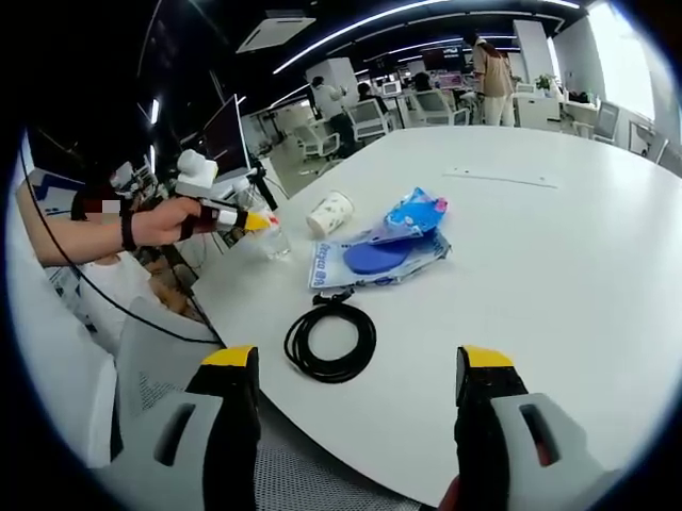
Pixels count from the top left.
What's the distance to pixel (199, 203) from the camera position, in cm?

29.5 cm

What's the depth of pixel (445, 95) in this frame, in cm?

206.3 cm

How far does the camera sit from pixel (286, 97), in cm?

430.9 cm

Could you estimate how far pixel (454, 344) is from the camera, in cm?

20.2 cm

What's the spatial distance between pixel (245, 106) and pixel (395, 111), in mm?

3611 mm

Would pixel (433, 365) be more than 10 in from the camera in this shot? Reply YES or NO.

NO

